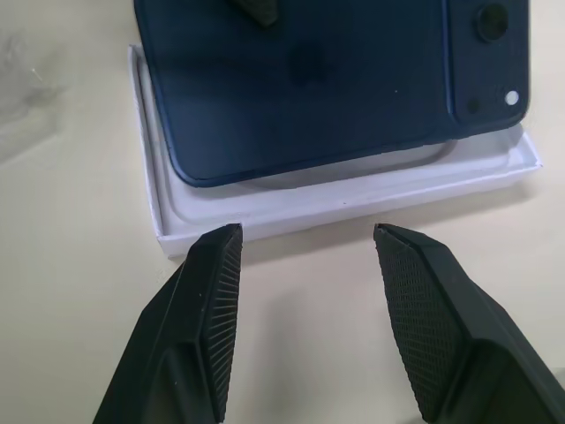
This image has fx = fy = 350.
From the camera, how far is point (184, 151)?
13.9 cm
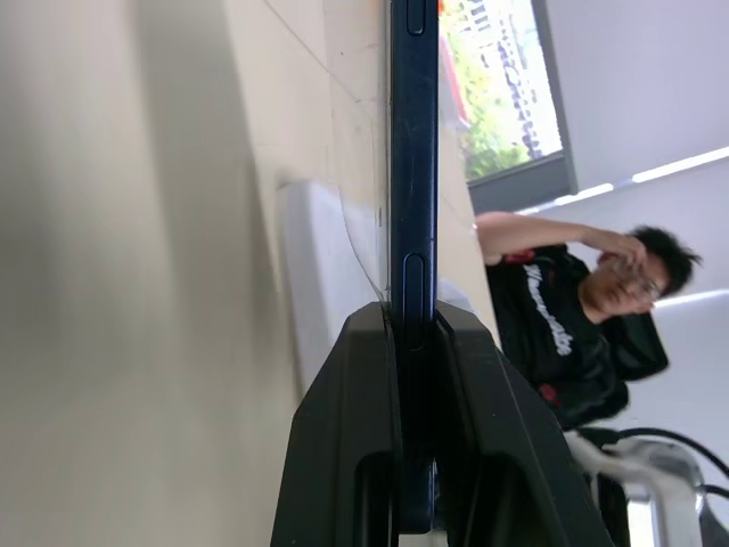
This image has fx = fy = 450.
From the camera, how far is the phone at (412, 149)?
8.0 cm
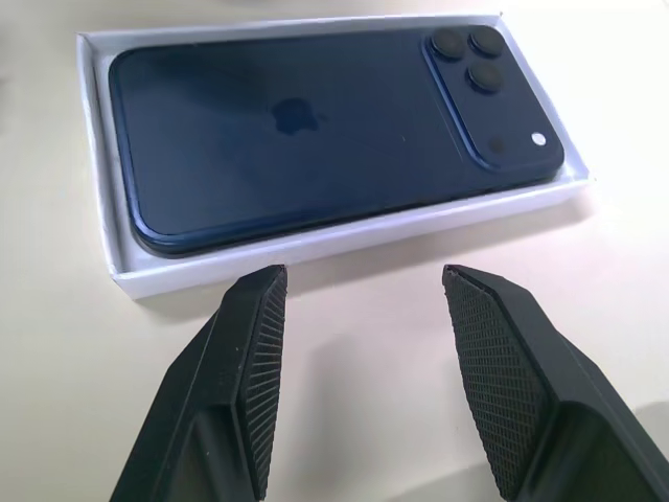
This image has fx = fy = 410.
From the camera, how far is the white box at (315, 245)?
13.3 cm
